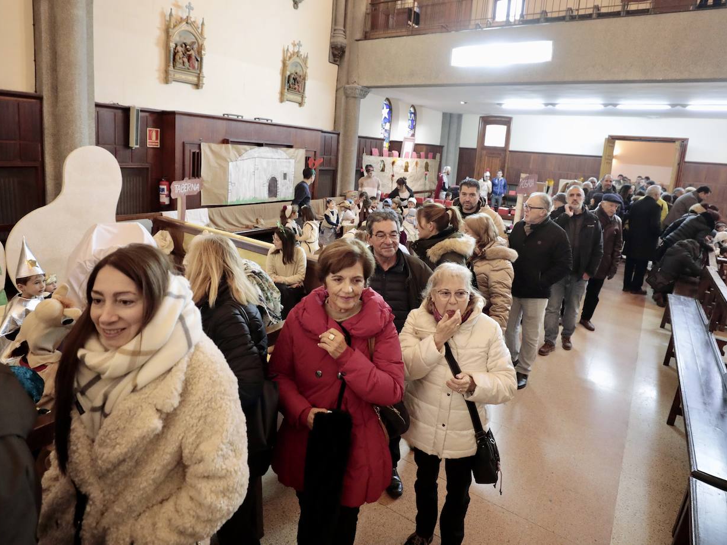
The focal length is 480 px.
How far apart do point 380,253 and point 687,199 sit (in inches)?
333

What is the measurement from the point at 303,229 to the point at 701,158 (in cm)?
1596

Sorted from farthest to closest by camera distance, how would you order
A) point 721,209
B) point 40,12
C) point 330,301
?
point 721,209, point 40,12, point 330,301

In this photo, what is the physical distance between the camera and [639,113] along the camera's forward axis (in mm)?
14568

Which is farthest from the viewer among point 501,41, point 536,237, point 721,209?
point 721,209

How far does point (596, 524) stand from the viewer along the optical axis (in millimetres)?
2772

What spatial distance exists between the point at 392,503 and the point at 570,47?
916cm

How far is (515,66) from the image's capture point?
9.68 metres

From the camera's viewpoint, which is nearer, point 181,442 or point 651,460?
point 181,442

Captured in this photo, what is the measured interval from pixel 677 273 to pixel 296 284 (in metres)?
5.64

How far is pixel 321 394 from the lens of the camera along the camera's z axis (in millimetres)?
1864

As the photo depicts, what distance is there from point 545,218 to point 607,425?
1.75 m

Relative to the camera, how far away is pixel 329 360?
1.85 m

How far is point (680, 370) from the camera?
140 inches

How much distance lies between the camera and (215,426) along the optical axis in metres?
1.26

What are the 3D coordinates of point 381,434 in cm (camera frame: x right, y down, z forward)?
(7, 65, 192)

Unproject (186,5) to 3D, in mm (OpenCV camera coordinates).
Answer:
(-3041, -4571, 8064)

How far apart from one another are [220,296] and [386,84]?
420 inches

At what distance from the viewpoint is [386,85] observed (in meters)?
11.5

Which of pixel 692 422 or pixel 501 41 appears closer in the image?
pixel 692 422

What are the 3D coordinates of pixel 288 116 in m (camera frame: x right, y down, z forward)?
(-1.74, -3.59, 10.97)

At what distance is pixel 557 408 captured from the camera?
13.4 feet

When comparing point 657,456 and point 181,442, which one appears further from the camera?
point 657,456
